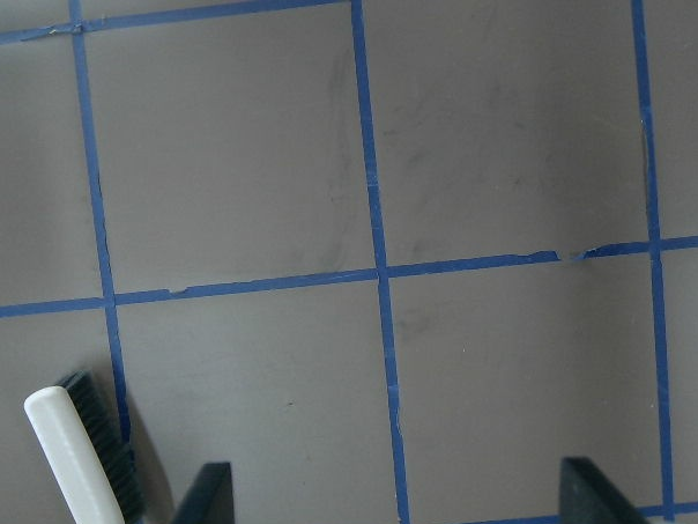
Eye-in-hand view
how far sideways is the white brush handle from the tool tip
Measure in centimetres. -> 24.2 cm left
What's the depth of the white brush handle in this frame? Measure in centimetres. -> 42.9 cm
